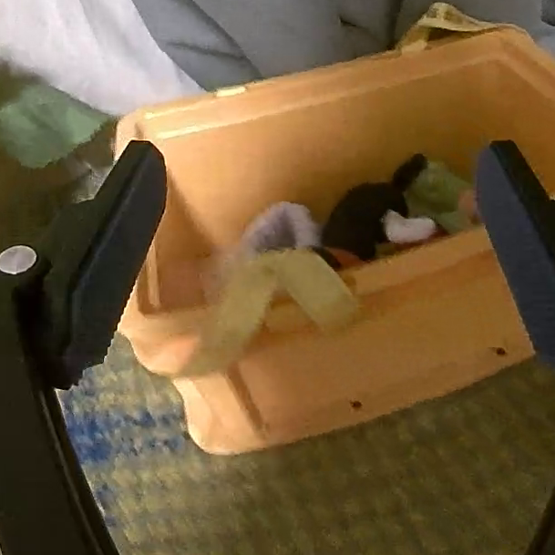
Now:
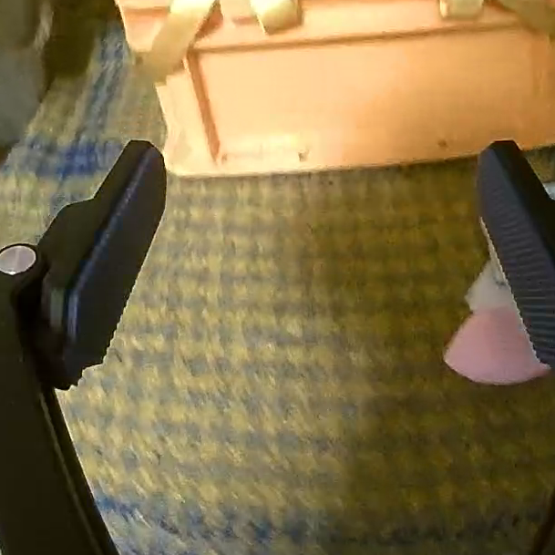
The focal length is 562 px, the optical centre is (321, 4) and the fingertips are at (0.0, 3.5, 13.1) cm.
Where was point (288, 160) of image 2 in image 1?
[340, 413]
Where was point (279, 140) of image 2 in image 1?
[326, 395]
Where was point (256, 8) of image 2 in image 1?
[313, 317]
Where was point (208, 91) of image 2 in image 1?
[245, 378]
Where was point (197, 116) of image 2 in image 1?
[237, 405]
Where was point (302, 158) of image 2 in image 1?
[354, 405]
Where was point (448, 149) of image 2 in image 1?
[508, 355]
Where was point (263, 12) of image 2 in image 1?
[323, 318]
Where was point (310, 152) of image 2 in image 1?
[361, 397]
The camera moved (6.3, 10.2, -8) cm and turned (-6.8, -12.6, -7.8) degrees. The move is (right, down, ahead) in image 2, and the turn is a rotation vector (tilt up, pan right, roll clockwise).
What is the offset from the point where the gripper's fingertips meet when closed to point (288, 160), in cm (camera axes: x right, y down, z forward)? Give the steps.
In image 1: (340, 413)
Lens distortion: too large to triangulate
Depth: about 36.0 cm
Right of the camera: about -2.1 cm
Down from the camera: about 10.3 cm
Offset = (right, down, depth) - fingertips = (-2.1, 10.3, 36.0) - (0.0, 3.5, 13.1) = (-2.1, 6.8, 22.9) cm
Between the fingers? no
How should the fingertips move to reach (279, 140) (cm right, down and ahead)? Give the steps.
In image 1: (326, 395)
Lens distortion: too large to triangulate
Depth: about 36.4 cm
Right of the camera: about -2.8 cm
Down from the camera: about 9.0 cm
Offset = (right, down, depth) - fingertips = (-2.8, 9.0, 36.4) - (0.0, 3.5, 13.1) = (-2.8, 5.5, 23.3) cm
Between the fingers? no
